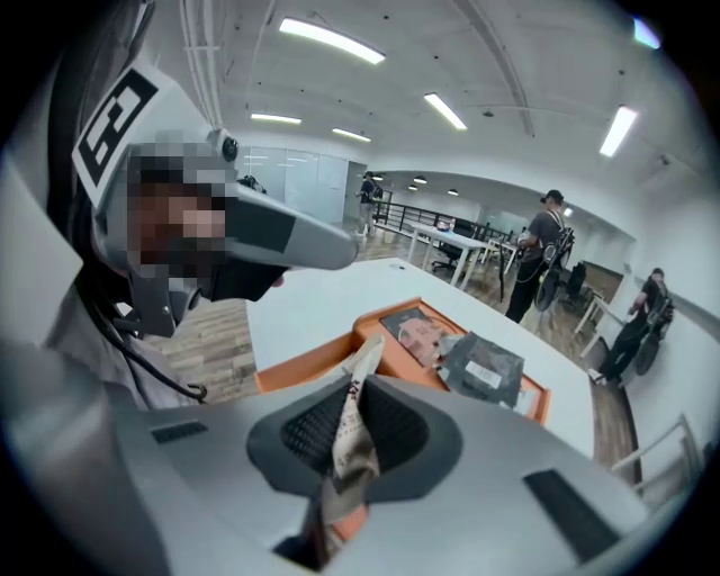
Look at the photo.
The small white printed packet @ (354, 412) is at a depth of 3.9 in.
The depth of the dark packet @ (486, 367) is 5.7 in.
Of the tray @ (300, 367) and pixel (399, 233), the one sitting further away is pixel (399, 233).
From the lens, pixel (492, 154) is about 101.7 in away.
